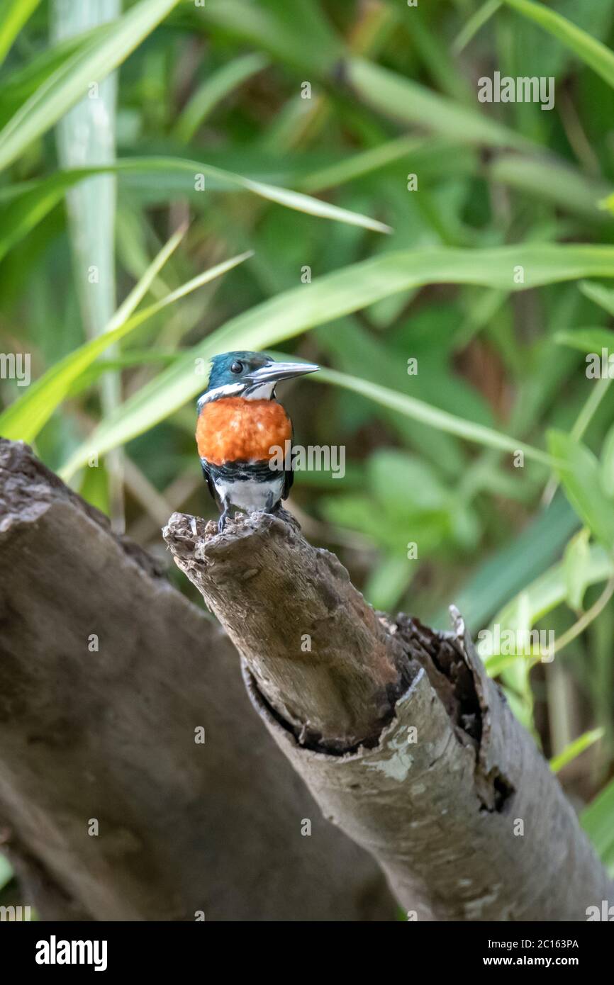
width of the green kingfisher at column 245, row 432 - 6.7 centimeters
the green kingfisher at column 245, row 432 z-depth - 116.2 centimeters
